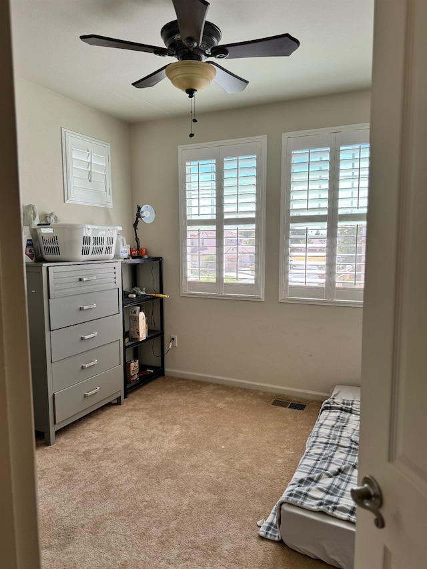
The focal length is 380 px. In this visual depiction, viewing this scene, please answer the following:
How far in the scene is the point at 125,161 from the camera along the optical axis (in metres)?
4.04

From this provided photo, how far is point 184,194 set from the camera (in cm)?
388

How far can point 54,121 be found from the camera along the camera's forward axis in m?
3.19

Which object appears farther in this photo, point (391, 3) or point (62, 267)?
point (62, 267)

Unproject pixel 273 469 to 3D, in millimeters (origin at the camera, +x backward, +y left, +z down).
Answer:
(-2447, -393, 1203)

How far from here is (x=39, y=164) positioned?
10.1 feet

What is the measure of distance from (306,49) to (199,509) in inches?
114

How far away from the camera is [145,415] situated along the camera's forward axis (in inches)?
126

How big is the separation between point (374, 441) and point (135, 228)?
140 inches

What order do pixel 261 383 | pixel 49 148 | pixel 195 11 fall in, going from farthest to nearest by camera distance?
pixel 261 383
pixel 49 148
pixel 195 11

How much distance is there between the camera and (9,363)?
26.7 inches

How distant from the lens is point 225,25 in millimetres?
2211

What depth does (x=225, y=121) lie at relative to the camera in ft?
11.9

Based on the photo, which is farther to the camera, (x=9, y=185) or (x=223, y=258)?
(x=223, y=258)

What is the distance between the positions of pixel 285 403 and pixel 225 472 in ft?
3.88

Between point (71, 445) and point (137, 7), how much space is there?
282 centimetres

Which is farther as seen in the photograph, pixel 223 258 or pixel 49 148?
pixel 223 258

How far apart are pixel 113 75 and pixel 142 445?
9.07 ft

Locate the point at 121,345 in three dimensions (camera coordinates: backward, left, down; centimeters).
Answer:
(-343, 84, 56)

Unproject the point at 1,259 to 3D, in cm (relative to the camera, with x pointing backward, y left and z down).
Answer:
(-66, 37, -4)

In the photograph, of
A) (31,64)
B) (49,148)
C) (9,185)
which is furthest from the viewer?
(49,148)

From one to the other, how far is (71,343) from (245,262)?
173cm

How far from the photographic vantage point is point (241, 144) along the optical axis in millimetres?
3576
